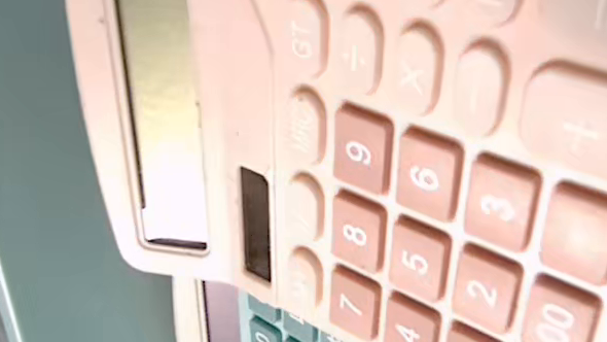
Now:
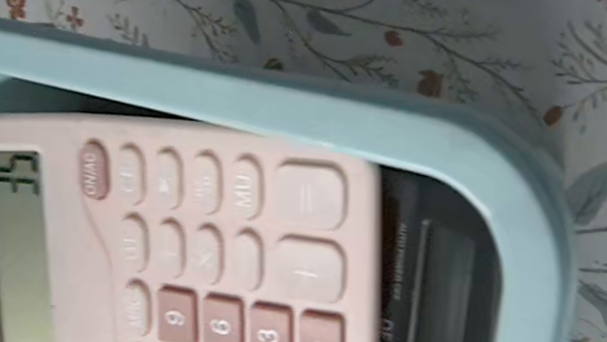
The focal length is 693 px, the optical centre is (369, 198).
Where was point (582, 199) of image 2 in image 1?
out of view
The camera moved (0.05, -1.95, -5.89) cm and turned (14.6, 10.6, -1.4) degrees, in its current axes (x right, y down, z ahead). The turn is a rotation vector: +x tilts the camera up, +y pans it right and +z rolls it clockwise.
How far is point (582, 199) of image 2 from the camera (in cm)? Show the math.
Match in image 1: out of view, so can't triangulate
Depth ≈ 27.7 cm
